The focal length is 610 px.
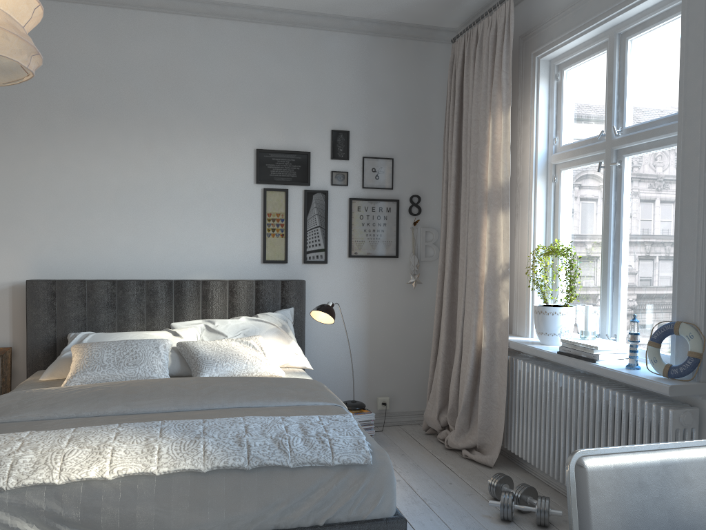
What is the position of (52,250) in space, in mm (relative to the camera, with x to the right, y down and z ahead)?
(-1863, -162, 3794)

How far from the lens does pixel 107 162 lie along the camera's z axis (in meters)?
3.86

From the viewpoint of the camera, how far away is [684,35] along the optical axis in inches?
96.0

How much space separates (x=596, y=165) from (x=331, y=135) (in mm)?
1797

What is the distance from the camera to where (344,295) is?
4287 mm

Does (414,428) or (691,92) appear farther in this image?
(414,428)

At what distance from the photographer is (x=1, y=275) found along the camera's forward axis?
3.73 metres

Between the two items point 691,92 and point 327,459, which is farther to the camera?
point 691,92

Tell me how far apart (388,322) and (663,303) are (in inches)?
79.2

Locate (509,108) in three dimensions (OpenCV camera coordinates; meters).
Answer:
(0.86, -0.92, 3.37)

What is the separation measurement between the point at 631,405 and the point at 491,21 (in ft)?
7.60

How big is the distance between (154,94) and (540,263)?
2.61 meters

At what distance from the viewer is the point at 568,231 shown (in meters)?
3.41

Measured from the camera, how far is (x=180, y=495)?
1.90 m

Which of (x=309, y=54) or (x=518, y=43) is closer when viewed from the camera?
(x=518, y=43)

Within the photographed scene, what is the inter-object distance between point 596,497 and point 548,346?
6.36 ft

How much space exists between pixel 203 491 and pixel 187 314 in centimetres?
207

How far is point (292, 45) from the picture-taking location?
13.5ft

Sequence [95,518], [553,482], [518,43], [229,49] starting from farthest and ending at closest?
[229,49]
[518,43]
[553,482]
[95,518]

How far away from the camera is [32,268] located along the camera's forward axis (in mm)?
3766

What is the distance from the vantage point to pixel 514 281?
3.69 meters

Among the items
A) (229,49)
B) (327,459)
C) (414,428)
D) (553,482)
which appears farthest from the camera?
(414,428)

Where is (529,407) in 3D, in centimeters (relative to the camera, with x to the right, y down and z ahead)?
(95, 71, 330)
